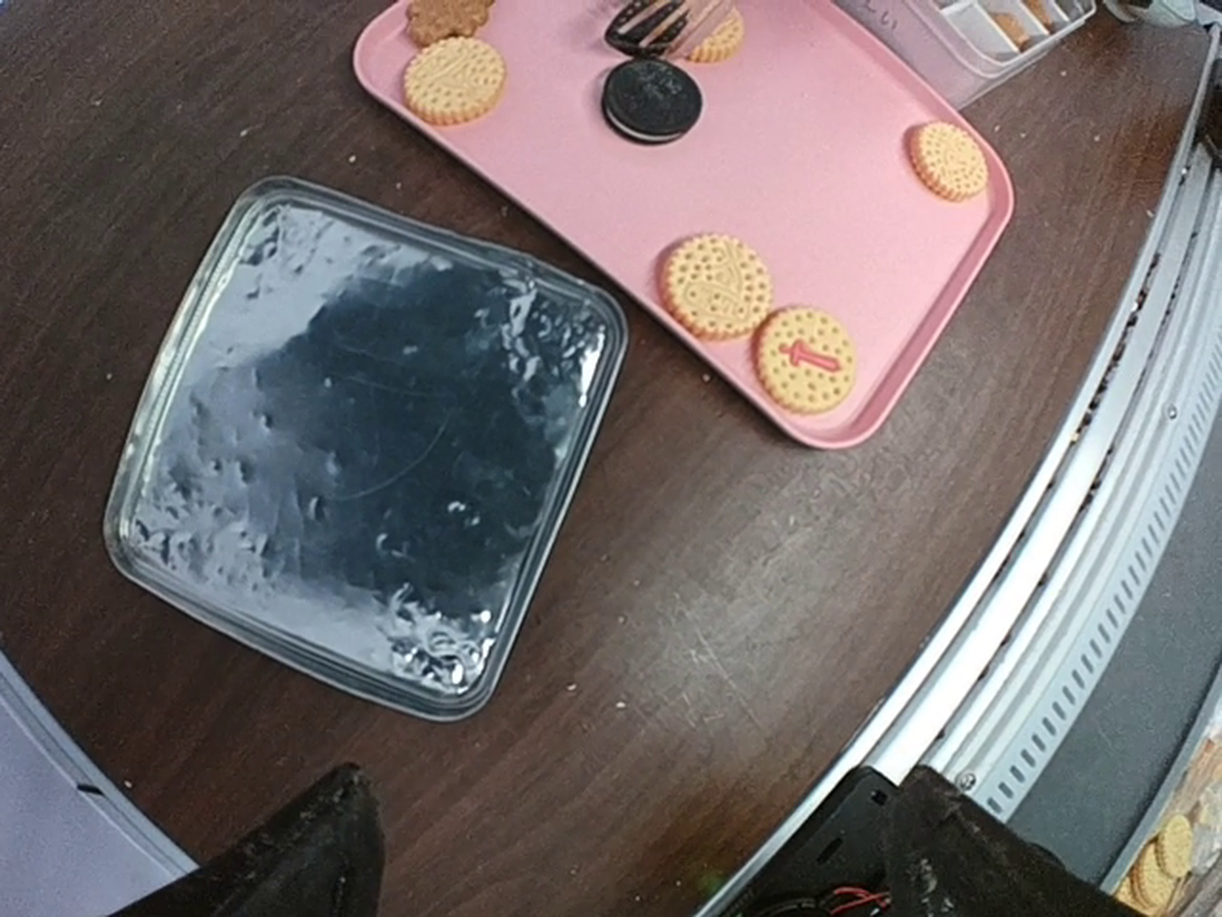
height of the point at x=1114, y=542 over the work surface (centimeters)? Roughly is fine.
Relative to the work surface, the height of the point at x=1114, y=542 is 0 centimetres.
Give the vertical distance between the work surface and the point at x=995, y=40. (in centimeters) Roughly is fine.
Relative to the work surface, the height of the point at x=995, y=40 is 5 centimetres.
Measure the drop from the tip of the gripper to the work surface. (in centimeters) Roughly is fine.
To bring its tips level with the work surface, the hand must descend 16 centimetres.
